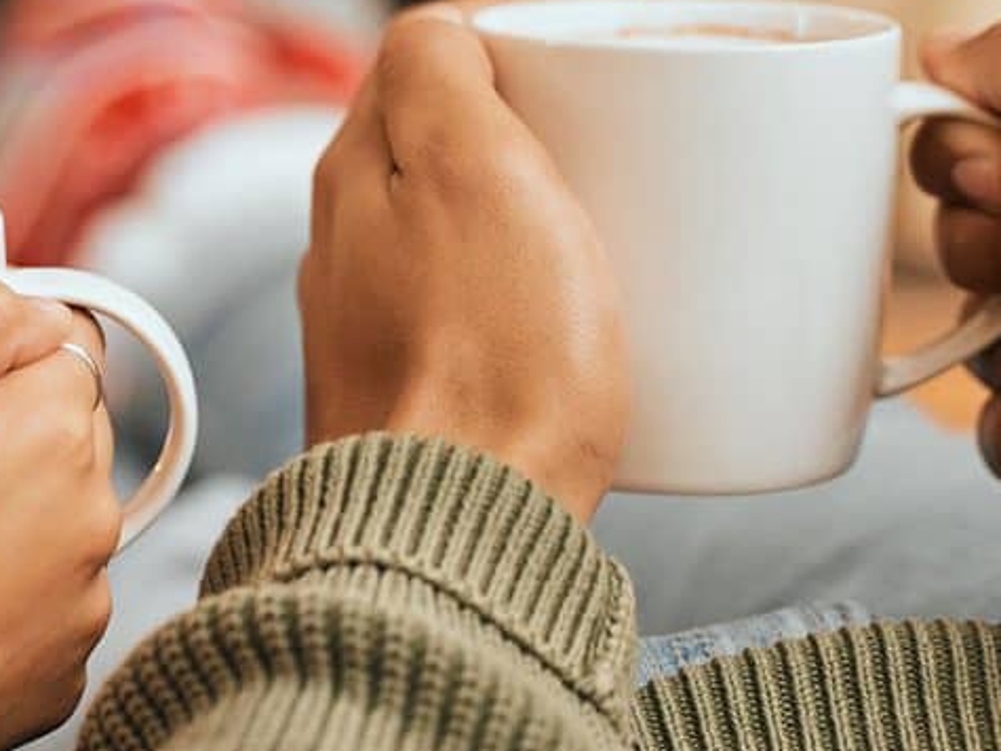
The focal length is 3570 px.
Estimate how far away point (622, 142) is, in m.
0.80
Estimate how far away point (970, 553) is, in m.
0.89
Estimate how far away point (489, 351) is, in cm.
78.2
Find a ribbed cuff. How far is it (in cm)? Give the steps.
Position in the image: (443, 547)
Edges: (262, 488), (629, 612)
Apparent size = √((629 − 262)² + (612 − 488)²) = 387 px
Real size ≈ 7.8 cm
Distance = focal length × real size / apparent size = 3570 × 7.8 / 387 = 72.0 cm
